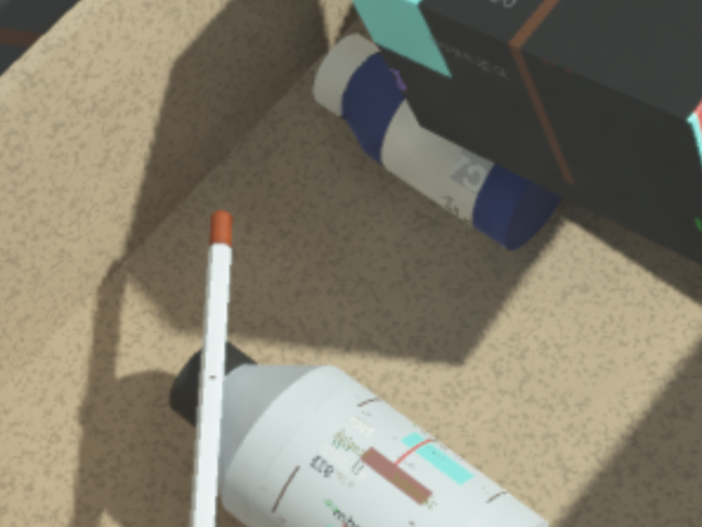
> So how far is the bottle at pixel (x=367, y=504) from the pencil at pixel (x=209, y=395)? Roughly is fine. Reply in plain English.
Straight line: 0.07 meters.
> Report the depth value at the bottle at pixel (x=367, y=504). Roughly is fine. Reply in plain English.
I'd say 0.41 meters.
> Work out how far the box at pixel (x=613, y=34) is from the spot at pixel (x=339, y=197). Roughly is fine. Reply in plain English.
Best guess: 0.18 meters.
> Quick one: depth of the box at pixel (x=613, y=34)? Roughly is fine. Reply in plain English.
It's 0.37 meters away.
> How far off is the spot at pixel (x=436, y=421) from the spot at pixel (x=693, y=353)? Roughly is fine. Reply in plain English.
They're about 0.10 meters apart.
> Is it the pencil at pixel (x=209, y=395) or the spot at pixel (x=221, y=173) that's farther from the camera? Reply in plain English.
That would be the spot at pixel (x=221, y=173).
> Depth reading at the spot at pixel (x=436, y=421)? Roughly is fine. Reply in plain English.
Close to 0.49 meters.
